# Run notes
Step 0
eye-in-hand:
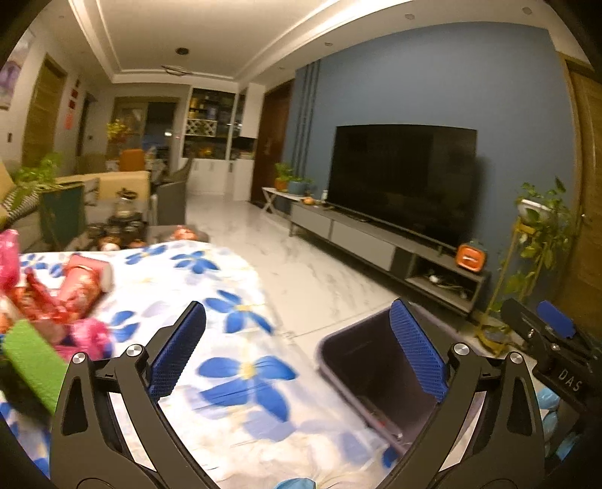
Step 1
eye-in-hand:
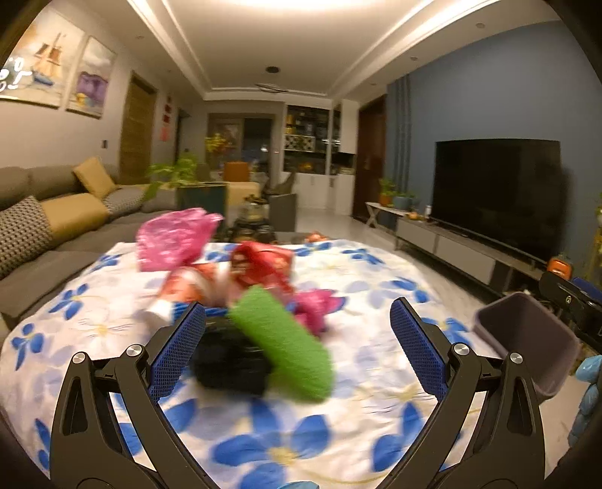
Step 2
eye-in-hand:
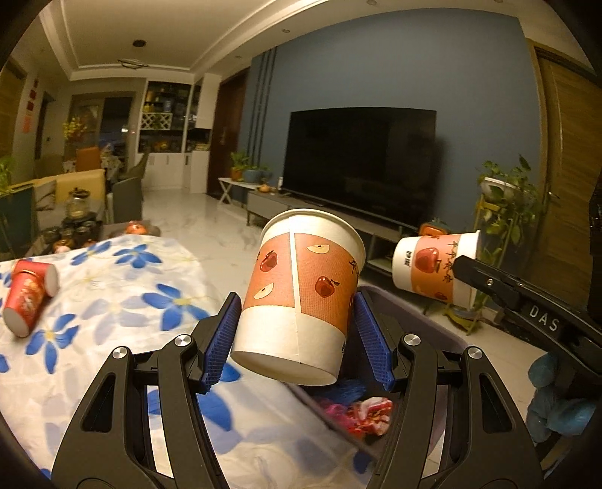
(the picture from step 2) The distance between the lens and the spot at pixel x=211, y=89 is 3.58 m.
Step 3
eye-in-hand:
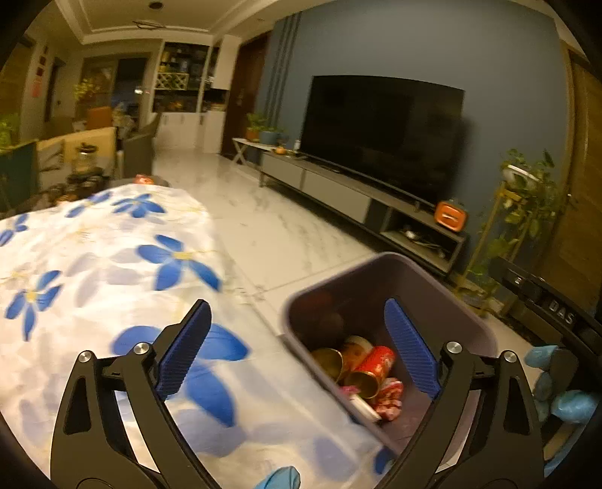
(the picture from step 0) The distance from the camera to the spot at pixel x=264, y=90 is 3.97 m.
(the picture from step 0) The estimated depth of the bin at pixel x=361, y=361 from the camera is 0.36 m.
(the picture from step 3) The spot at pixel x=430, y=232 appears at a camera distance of 1.36 m.
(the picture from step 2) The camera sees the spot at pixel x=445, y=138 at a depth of 1.27 m.
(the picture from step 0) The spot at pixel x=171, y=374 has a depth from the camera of 0.06 m.
